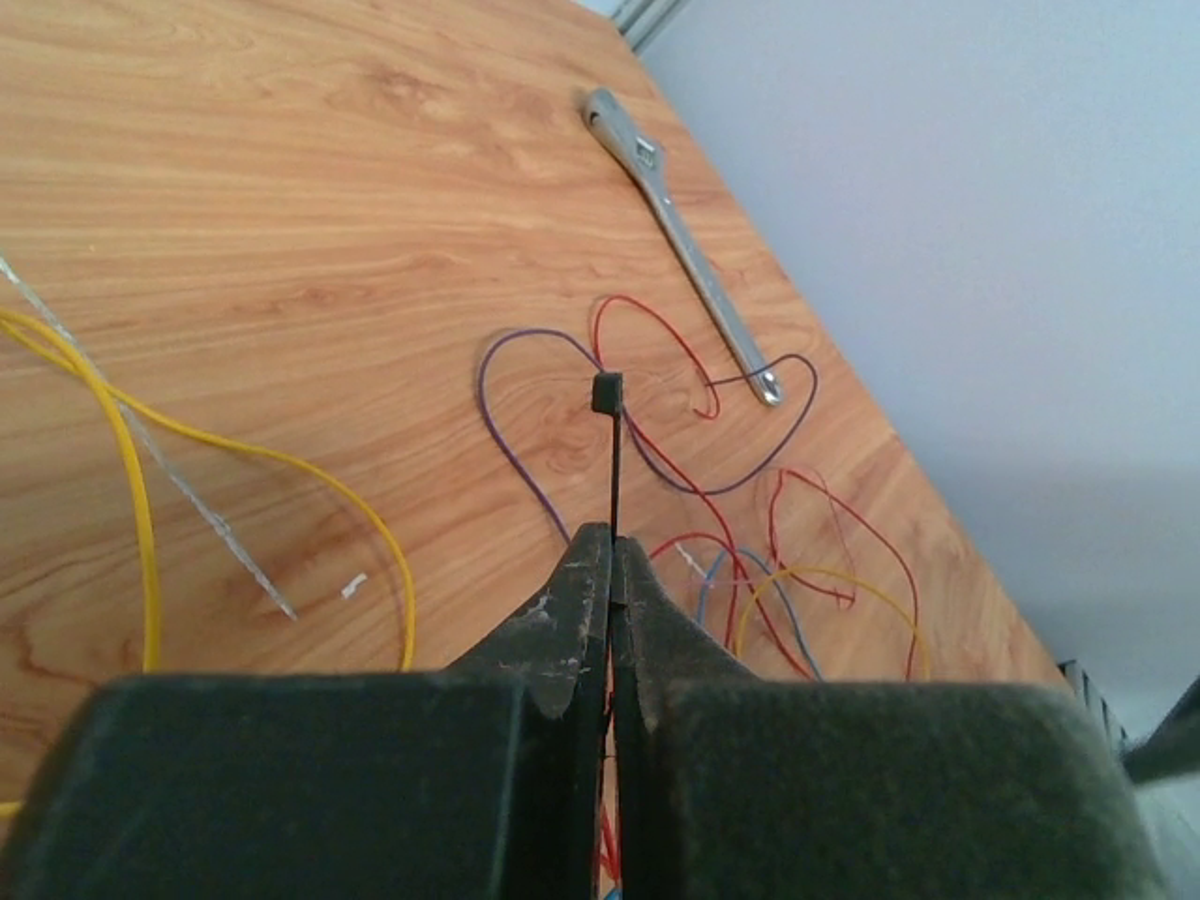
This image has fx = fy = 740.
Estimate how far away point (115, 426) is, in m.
0.171
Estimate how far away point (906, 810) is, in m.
0.031
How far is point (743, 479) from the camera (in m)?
0.380
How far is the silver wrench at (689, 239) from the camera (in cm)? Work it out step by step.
Real span ≈ 23.1 cm
Edge pixels: (596, 91), (781, 386)
Apparent span = √((781 − 596)² + (386 − 91)²) = 348 px
Depth = focal length × real span ÷ apparent span = 740 × 23.1 ÷ 348 = 49.1 cm
